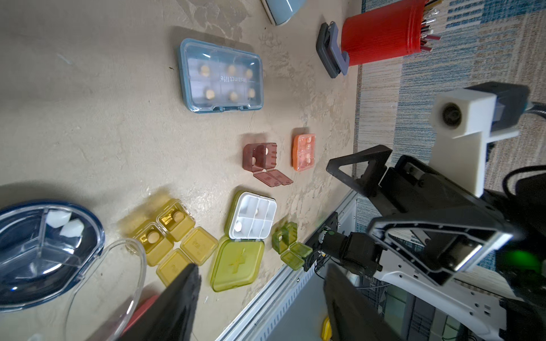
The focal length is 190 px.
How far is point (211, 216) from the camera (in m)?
0.25
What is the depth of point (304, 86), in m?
0.38
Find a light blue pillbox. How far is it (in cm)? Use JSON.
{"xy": [219, 77], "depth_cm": 21.6}
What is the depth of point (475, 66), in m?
0.47
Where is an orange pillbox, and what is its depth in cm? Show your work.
Location: (303, 152)
Opposite edges: (302, 170), (304, 134)
Size in pixels = √((304 - 302)² + (170 - 134)²) = 36 px
Actual size ≈ 6.8 cm
Distance = focal length × actual size / size in pixels = 190 × 6.8 / 36 = 35.9 cm
